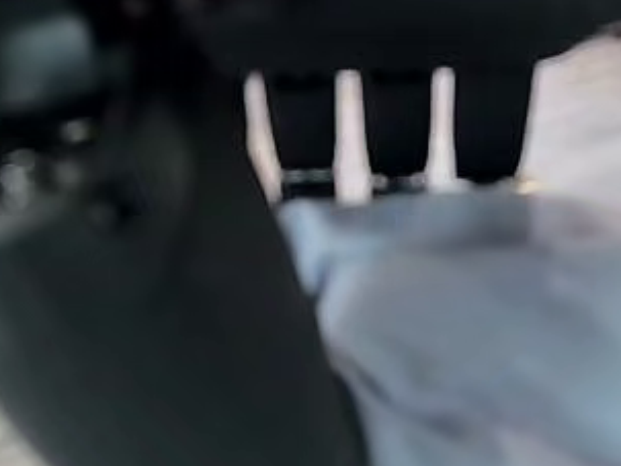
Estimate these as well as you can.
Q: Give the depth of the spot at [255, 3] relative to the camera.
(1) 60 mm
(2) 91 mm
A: 1
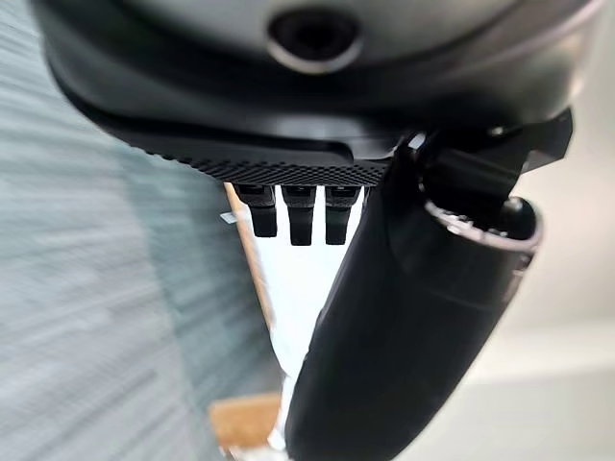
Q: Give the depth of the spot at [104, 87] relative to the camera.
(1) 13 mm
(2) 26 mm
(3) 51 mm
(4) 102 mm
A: 3
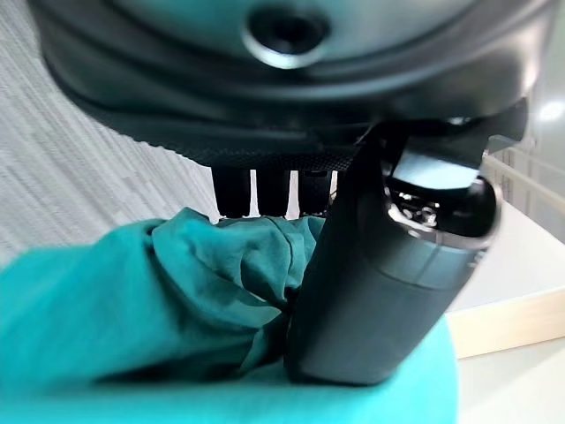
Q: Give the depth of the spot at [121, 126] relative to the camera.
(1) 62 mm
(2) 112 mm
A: 1
